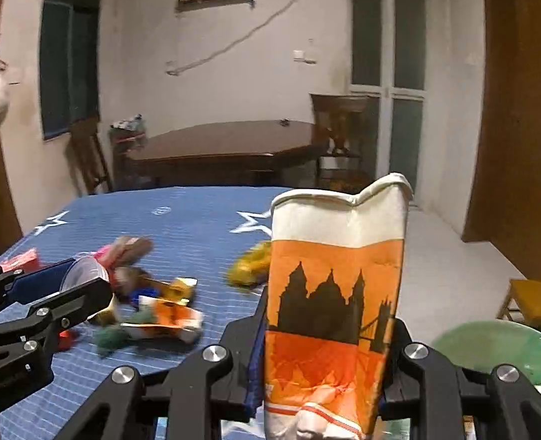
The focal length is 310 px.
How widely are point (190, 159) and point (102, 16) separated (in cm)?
194.7

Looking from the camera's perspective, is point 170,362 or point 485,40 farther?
point 485,40

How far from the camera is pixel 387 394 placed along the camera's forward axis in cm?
6.3

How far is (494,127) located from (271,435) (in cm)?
206.5

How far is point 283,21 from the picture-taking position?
191.0 cm

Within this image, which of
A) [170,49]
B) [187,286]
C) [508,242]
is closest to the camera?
[187,286]

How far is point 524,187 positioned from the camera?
134.4 cm

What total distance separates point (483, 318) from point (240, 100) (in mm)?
2119

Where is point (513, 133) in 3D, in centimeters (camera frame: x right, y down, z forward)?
(148.5, -55.9, 141.1)

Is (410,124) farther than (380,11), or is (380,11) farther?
(410,124)

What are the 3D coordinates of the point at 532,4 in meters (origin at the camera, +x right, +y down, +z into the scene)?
(1.438, -1.294, 0.935)

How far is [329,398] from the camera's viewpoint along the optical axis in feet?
0.240

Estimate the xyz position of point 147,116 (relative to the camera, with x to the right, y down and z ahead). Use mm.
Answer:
(-1046, -845, 2311)

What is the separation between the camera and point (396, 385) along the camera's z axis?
0.065 metres

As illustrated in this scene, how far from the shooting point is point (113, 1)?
1.848 meters

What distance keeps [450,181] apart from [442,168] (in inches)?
7.09

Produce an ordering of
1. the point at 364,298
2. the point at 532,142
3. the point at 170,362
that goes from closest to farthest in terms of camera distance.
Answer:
the point at 364,298 < the point at 170,362 < the point at 532,142

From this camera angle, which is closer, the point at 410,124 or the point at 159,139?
the point at 159,139

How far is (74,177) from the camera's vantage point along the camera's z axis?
181.4 cm

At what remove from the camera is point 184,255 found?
52.3cm

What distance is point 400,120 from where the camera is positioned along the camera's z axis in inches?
85.45

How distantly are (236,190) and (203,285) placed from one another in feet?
1.280

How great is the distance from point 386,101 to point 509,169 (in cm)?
106.8
